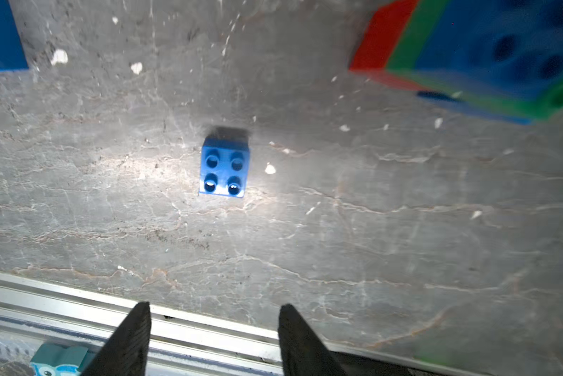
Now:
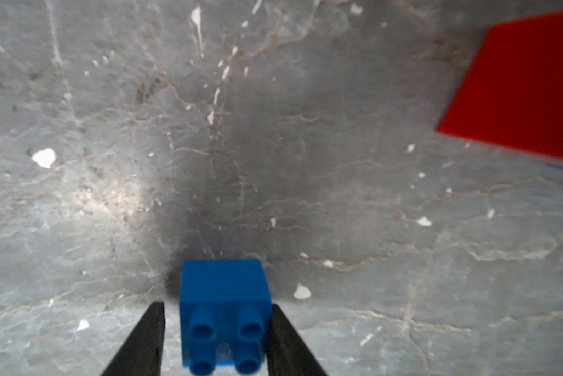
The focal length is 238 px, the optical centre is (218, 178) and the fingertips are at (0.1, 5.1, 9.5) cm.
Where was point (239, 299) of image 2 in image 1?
[230, 150]
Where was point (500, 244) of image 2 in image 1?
[393, 149]
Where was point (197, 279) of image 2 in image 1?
[210, 145]
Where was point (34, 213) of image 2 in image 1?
[126, 100]
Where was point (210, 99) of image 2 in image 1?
[224, 41]
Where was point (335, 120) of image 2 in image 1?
[291, 58]
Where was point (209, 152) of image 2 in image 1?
[221, 72]
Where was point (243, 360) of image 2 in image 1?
[230, 185]
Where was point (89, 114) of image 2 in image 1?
[162, 45]
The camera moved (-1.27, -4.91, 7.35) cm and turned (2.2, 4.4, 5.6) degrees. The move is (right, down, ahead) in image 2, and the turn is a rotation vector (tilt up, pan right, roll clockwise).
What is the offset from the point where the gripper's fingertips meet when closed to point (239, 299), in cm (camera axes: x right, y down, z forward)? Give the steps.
Match in image 1: (230, 150)
Lens distortion: small, but non-square pixels can throw off triangulation
Depth by eye: about 8.0 cm
Right of the camera: about 0.7 cm
Down from the camera: about 3.8 cm
From the fingertips = (right, down, depth) - fingertips = (0.7, 3.8, 8.0) - (0.1, 5.1, 9.5) = (0.6, -1.3, -1.5) cm
Between the fingers? maybe
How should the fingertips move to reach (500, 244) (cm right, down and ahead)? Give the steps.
Match in image 1: (393, 149)
Lens distortion: small
Without the rotation = (393, 149) rotated by (-2.2, -4.4, -5.6) degrees = (363, 144)
Parallax in x = 363 - 500 = -137 px
Pixels from centre = 363 - 218 = 145 px
Depth = (focal length * move right - pixels from centre * move ahead) / parallax = (238 * (-1.27) - 145 * 7.35) / (-137) = (-302.26 - 1065.75) / (-137) = -1368.01 / (-137) = 10.0 cm
Right of the camera: about 11.9 cm
Down from the camera: about 2.6 cm
From the fingertips = (right, down, depth) - fingertips = (11.9, 2.6, 10.0) - (0.1, 5.1, 9.5) = (11.8, -2.5, 0.5) cm
Between the fingers? no
